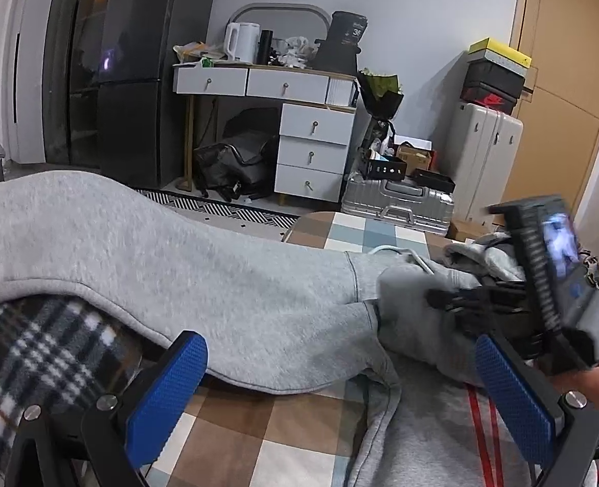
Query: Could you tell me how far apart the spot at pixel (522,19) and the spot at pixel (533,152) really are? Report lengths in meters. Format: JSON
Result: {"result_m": 0.90}
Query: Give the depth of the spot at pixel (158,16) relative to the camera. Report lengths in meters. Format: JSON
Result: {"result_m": 1.17}
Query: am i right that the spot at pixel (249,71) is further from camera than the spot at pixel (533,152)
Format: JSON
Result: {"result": false}
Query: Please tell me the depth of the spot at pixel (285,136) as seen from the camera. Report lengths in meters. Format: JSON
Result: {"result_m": 1.41}
